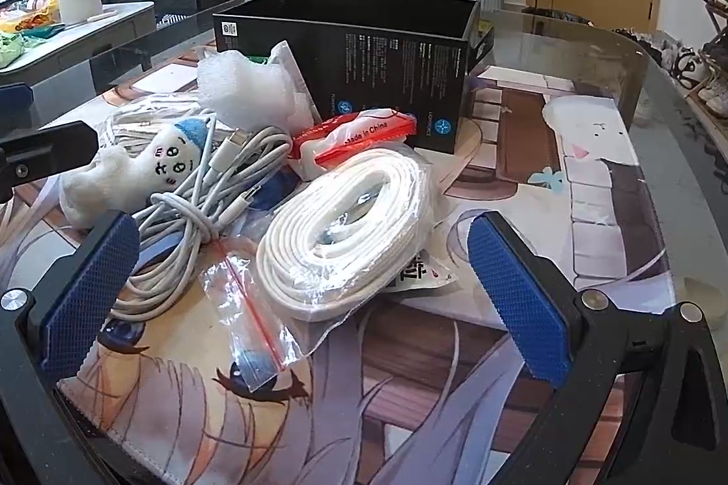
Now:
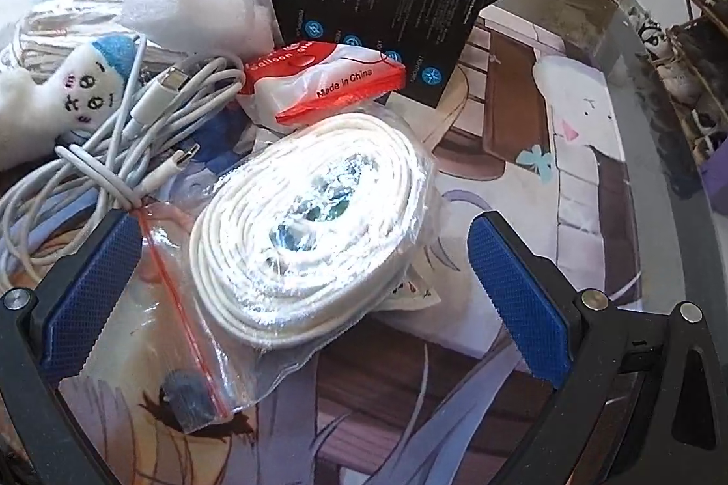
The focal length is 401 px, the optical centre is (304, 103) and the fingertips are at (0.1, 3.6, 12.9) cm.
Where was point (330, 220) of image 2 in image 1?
[358, 219]
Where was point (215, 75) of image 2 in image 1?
[269, 137]
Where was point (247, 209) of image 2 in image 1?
[298, 222]
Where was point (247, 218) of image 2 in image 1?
[297, 228]
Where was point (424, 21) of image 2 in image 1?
[426, 82]
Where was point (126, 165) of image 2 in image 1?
[206, 204]
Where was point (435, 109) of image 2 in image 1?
[453, 155]
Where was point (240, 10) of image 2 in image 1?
[282, 90]
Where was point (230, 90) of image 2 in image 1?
[281, 147]
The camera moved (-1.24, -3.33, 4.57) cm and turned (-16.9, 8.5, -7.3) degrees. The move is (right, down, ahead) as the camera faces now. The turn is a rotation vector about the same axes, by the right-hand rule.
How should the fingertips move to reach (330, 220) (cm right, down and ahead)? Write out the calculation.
Same point in image 1: (358, 219)
Lens distortion: small
Corrected for the turn = (358, 219) rotated by (16.9, -8.5, 7.3) degrees = (290, 99)
Parallax in y = 99 - 220 = -121 px
Pixels from centre = 99 - 103 = -4 px
Depth = (focal length * move down - pixels from centre * move ahead) / parallax = (401 * (-3.33) - (-4) * 4.57) / (-121) = (-1335.33 - (-18.28)) / (-121) = -1317.05 / (-121) = 10.9 cm
Right of the camera = (x - centre x) * depth / focal length = (330 - 304) * 10.9 / 401 = 0.7 cm
Down from the camera = (y - centre y) * depth / focal length = (220 - 103) * 10.9 / 401 = 3.2 cm
Offset = (right, down, depth) - fingertips = (0.7, 3.2, 10.9) - (0.1, 3.6, 12.9) = (0.6, -0.4, -2.0) cm
Between the fingers? yes
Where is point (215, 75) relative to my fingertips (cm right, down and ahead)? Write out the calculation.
Same point in image 1: (269, 137)
Lens distortion: small
Corrected for the turn = (269, 137) rotated by (16.9, -8.5, 7.3) degrees = (210, 8)
Parallax in y = 8 - 75 = -67 px
Pixels from centre = 8 - 103 = -95 px
Depth = (focal length * move down - pixels from centre * move ahead) / parallax = (401 * (-3.33) - (-95) * 4.57) / (-67) = (-1335.33 - (-434.15)) / (-67) = -901.18 / (-67) = 13.5 cm
Right of the camera = (x - centre x) * depth / focal length = (215 - 304) * 13.5 / 401 = -3.0 cm
Down from the camera = (y - centre y) * depth / focal length = (75 - 103) * 13.5 / 401 = -0.9 cm
Offset = (right, down, depth) - fingertips = (-3.0, -0.9, 13.5) - (0.1, 3.6, 12.9) = (-3.1, -4.5, 0.6) cm
Between the fingers? no
